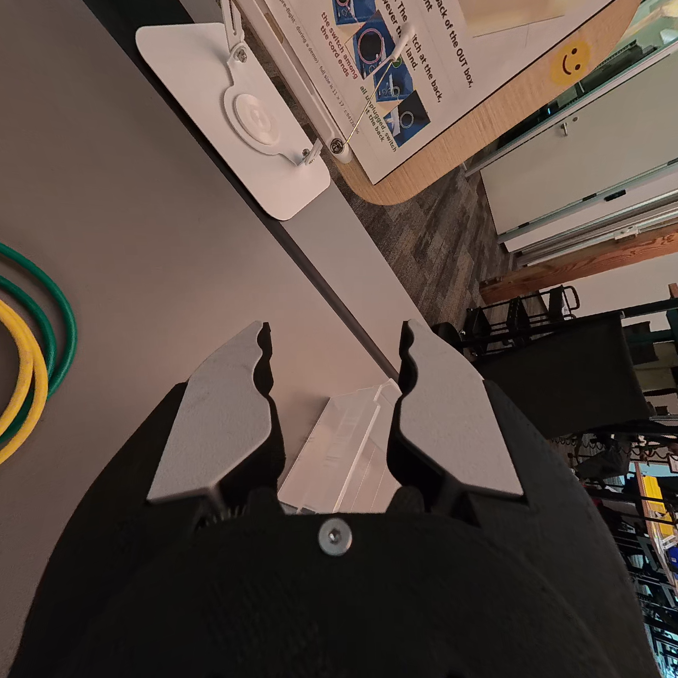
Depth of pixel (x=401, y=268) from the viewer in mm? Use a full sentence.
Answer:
By my estimate, pixel (x=401, y=268) is 1925 millimeters from the camera.
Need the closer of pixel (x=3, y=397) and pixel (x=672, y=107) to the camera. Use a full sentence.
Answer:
Looking at pixel (x=3, y=397) and pixel (x=672, y=107), what sits nearer the lens is pixel (x=3, y=397).
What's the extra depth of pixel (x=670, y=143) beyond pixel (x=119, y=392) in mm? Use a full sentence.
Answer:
The distance from the camera to pixel (x=670, y=143) exceeds that to pixel (x=119, y=392) by 2403 millimeters.
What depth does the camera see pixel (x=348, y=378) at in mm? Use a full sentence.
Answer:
Pixel (x=348, y=378) is at a depth of 403 millimeters.
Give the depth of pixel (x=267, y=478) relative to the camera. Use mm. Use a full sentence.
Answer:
The distance between the lens and pixel (x=267, y=478) is 74 millimeters.
